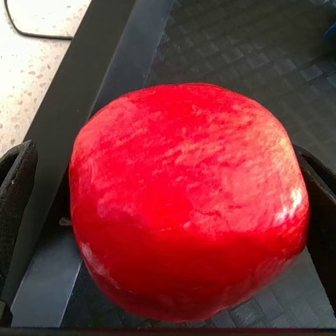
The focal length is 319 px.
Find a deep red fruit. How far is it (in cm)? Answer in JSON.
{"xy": [187, 198], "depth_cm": 8.0}
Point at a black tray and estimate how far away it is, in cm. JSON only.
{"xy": [333, 100], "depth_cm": 17.3}
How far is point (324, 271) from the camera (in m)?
0.090
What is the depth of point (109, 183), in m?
0.087
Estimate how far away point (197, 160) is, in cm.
8.4
